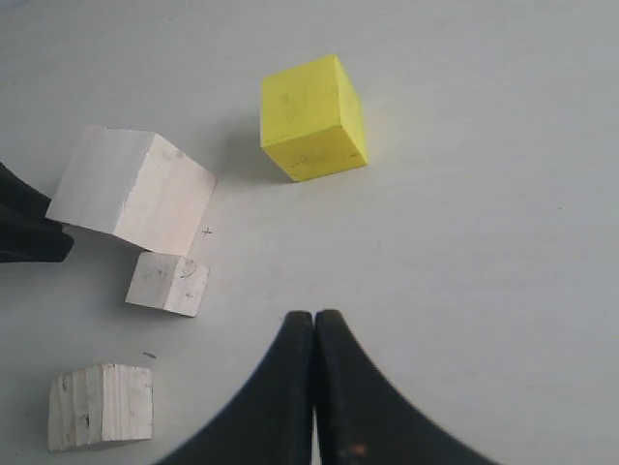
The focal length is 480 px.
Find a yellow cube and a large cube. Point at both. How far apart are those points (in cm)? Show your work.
Yellow cube: at (312, 135), depth ≈ 32.1 cm
Large cube: at (130, 188), depth ≈ 33.8 cm
Difference across the image ≈ 13.3 cm
Depth difference = 33.8 − 32.1 = 1.7 cm
Straight-line distance = √(difference across the image² + depth difference²) = √(13.3² + 1.7²) = 13.4 cm
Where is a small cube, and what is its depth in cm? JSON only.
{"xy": [100, 402], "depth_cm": 32.2}
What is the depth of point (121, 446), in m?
0.362
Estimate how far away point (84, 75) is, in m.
0.560
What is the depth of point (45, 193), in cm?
50.9
